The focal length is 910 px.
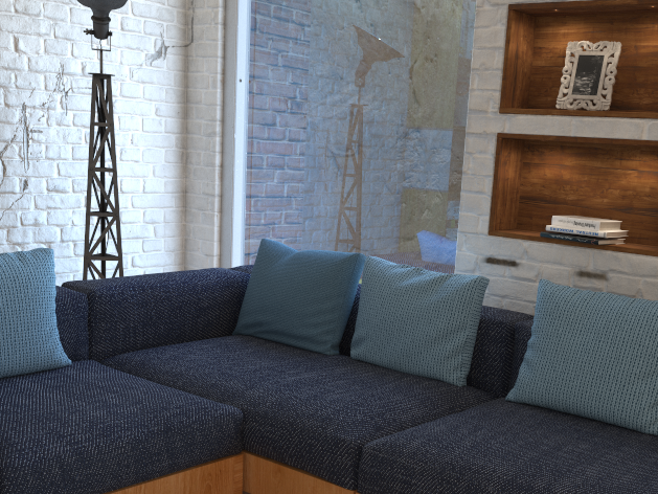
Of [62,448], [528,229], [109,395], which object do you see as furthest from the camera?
[528,229]

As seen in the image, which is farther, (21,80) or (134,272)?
(134,272)

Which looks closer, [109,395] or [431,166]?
[109,395]

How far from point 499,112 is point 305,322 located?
105cm

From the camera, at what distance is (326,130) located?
4284 millimetres

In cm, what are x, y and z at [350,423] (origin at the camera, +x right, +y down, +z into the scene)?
(6, 51, 260)

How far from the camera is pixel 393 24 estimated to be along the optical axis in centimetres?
400

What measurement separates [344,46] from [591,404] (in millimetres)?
2175

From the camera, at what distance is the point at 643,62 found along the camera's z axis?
10.4 ft

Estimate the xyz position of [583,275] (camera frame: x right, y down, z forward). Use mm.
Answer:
(890, 99, 3157)

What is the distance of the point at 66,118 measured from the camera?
4284mm

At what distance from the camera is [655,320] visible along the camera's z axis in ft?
8.51

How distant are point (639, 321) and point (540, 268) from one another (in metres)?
0.68

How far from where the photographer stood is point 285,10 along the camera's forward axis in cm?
442

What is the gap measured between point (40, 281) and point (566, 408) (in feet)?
5.56

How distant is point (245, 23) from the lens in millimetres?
4590

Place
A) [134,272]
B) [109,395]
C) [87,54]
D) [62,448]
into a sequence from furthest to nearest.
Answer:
1. [134,272]
2. [87,54]
3. [109,395]
4. [62,448]

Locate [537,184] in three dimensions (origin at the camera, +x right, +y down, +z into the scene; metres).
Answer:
(0.79, -0.23, 3.46)

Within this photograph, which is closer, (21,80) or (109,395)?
(109,395)

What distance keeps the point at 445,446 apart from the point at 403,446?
0.38 ft

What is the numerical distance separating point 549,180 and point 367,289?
80 centimetres

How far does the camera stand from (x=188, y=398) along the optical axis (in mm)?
2758

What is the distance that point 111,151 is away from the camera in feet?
13.1
